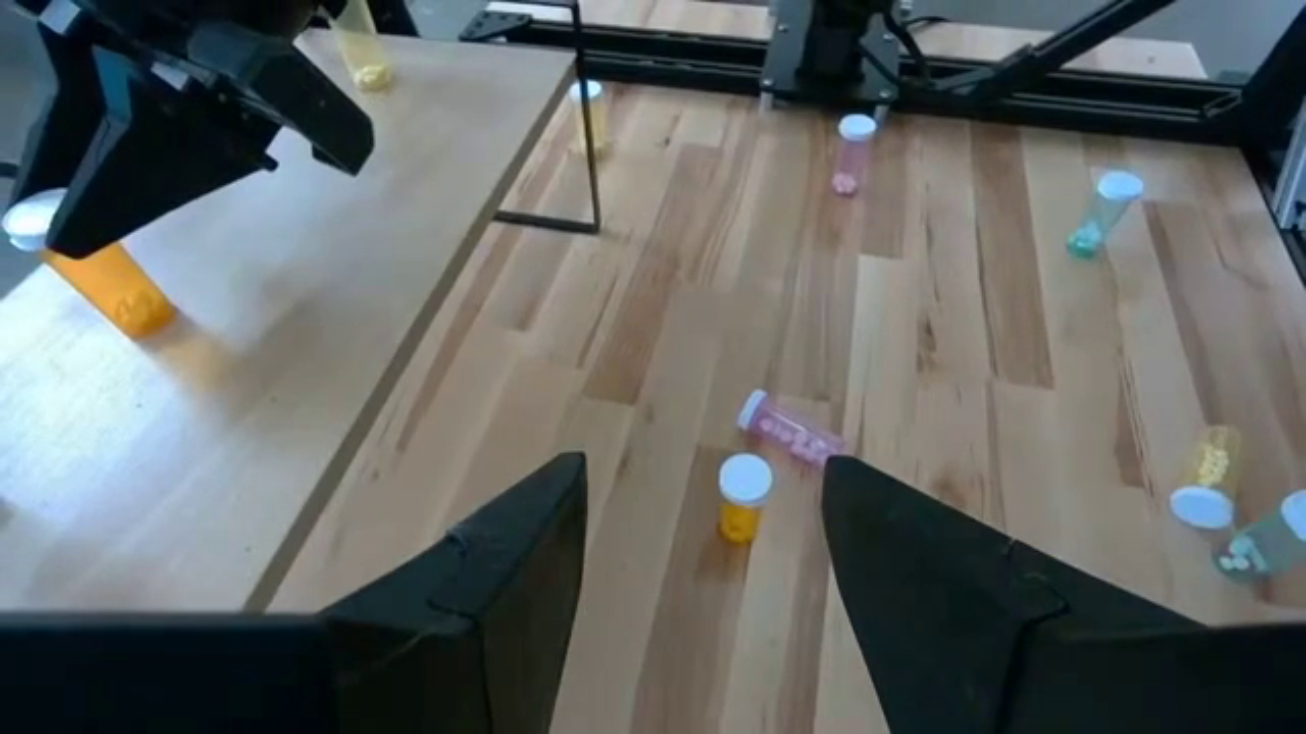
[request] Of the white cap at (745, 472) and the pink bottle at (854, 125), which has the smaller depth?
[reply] The white cap is closest.
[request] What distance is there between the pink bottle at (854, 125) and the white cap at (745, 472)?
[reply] It comes to 32.7 cm.
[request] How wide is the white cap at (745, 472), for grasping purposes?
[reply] Close to 2.7 cm.
